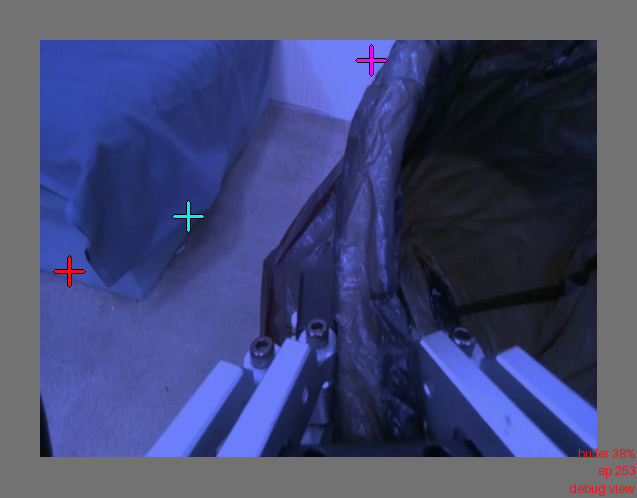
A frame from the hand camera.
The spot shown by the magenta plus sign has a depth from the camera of 37 inches.
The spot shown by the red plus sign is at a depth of 20 inches.
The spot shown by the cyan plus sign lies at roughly 19 inches from the camera.
